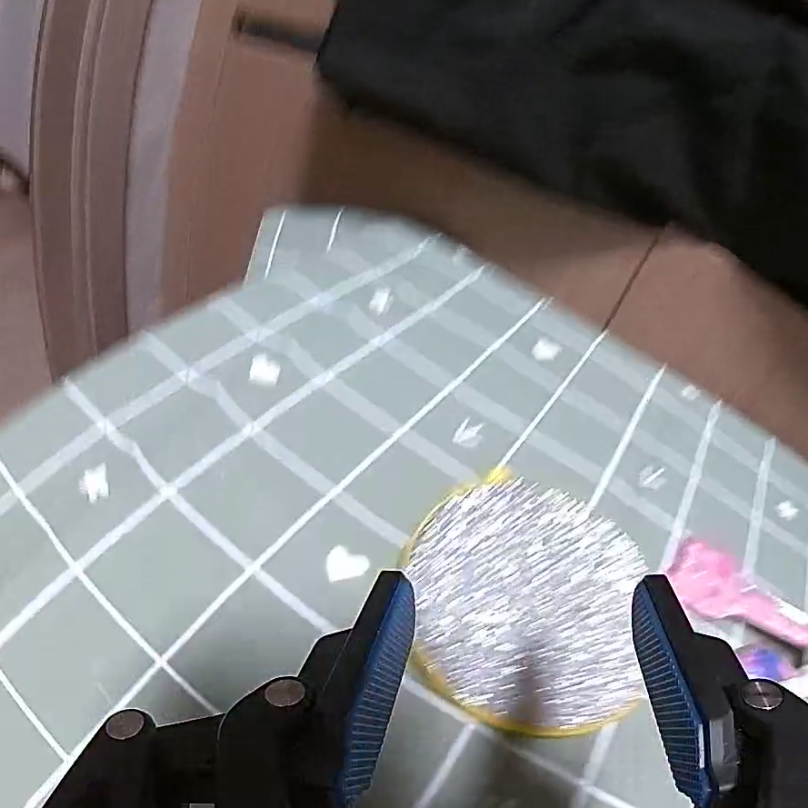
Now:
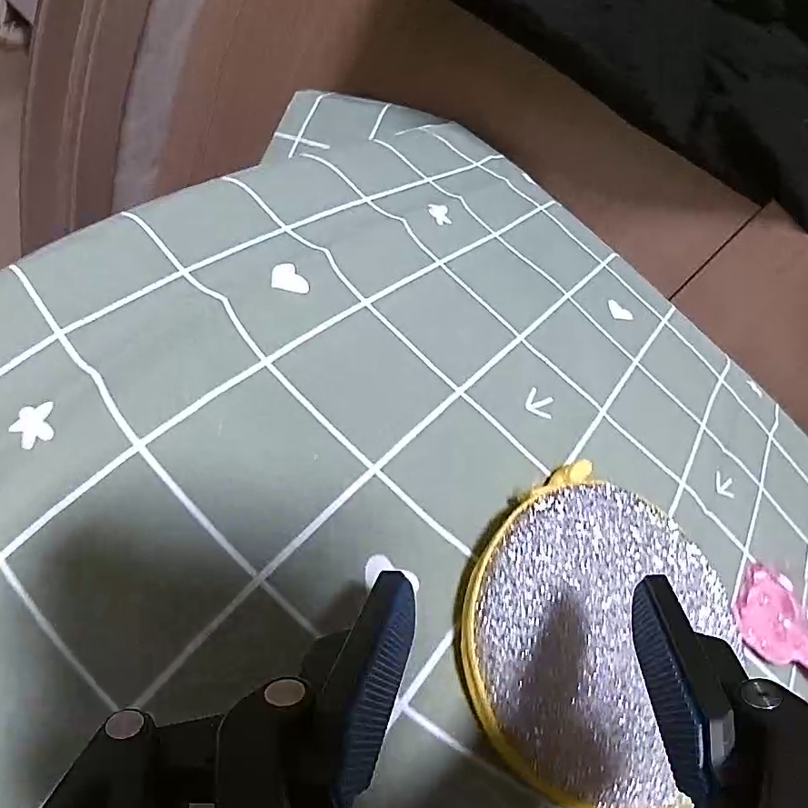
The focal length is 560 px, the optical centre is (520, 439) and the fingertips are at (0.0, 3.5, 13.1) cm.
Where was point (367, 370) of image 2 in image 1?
[331, 421]
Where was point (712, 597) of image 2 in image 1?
[636, 570]
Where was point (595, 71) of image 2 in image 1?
[493, 150]
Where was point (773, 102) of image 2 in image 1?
[641, 138]
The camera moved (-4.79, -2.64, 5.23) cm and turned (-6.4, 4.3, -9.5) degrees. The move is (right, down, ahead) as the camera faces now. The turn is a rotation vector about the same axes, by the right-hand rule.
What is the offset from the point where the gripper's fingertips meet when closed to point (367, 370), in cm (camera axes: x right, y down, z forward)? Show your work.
Same point in image 1: (331, 421)
Lens distortion: too large to triangulate
Depth by eye ≈ 17.6 cm
Right of the camera ≈ -5.0 cm
Down from the camera ≈ -2.2 cm
Offset = (right, down, depth) − fingertips = (-5.0, -2.2, 17.6) − (0.0, 3.5, 13.1) = (-5.0, -5.7, 4.5) cm
Between the fingers? no
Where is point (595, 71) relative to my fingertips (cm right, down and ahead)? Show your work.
Same point in image 1: (493, 150)
Lens distortion: too large to triangulate
Depth by eye ≈ 25.0 cm
Right of the camera ≈ 4.0 cm
Down from the camera ≈ -19.6 cm
Offset = (right, down, depth) − fingertips = (4.0, -19.6, 25.0) − (0.0, 3.5, 13.1) = (4.0, -23.1, 11.9) cm
Between the fingers? no
